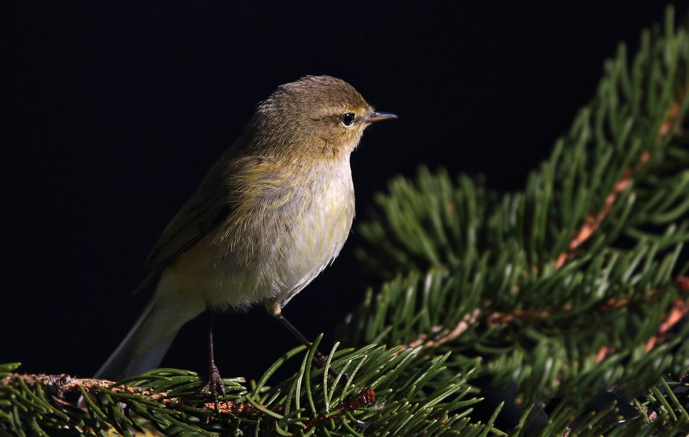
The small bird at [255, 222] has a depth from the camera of 0.213 meters.
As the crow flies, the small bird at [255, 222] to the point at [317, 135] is 0.034 meters.
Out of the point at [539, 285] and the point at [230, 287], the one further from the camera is the point at [230, 287].
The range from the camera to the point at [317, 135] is 0.234 meters.
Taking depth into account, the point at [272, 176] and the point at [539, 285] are 0.072 meters apart.
